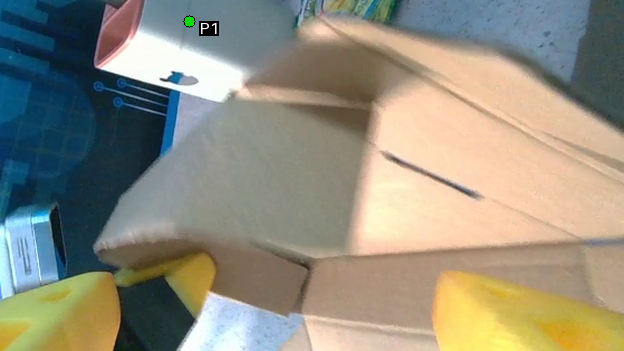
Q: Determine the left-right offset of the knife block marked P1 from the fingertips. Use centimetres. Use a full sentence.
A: The horizontal offset in the image from the tool tip to the knife block marked P1 is 8.6 centimetres left.
